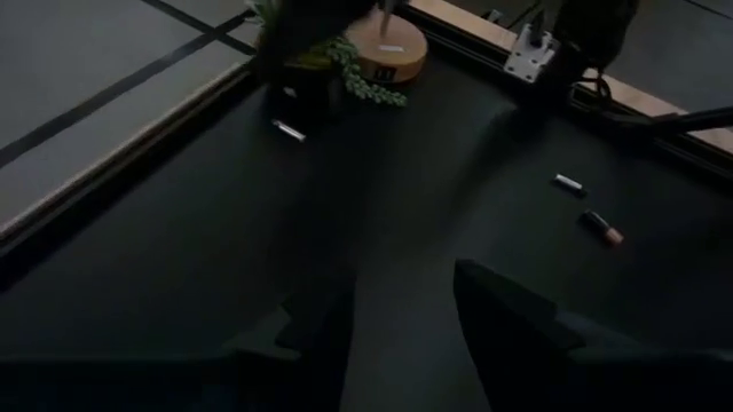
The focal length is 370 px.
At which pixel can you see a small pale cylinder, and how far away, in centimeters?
[289, 132], 44.7 centimeters

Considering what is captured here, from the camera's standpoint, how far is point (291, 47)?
27.8 centimetres

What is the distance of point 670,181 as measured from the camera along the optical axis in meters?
0.541

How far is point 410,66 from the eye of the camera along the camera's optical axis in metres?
0.531

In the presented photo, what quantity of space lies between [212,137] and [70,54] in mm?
1734

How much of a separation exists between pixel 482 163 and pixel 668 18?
4.024 meters

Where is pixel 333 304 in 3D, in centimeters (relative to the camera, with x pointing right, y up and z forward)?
(-0.7, -1.9, 7.4)

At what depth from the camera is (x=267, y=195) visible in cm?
38.9

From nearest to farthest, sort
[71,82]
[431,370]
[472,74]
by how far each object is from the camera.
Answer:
[431,370], [472,74], [71,82]

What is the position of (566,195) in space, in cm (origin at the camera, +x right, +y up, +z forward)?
(25.6, 1.9, 48.0)

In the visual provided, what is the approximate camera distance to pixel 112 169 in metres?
0.355

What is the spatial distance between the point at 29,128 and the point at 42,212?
1.444 metres

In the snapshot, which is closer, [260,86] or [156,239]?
[156,239]

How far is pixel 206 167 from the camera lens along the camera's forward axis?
394 mm

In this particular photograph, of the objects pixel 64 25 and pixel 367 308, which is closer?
pixel 367 308

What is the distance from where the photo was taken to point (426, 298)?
1.176 ft

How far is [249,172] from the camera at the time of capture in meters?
0.402

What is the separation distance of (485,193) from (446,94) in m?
0.184
